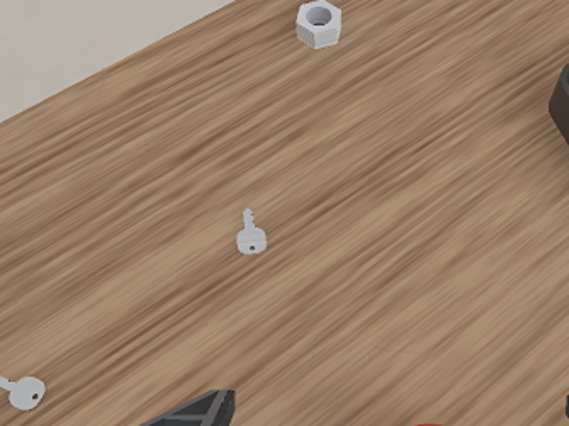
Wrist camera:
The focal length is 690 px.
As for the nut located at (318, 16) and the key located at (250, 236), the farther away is the nut.
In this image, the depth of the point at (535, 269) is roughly 20.5 in.
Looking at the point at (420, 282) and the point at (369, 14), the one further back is the point at (369, 14).
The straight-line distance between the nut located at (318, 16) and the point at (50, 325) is 14.2 in.
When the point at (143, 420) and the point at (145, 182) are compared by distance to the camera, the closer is the point at (143, 420).
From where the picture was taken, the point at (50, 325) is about 20.7 in away.
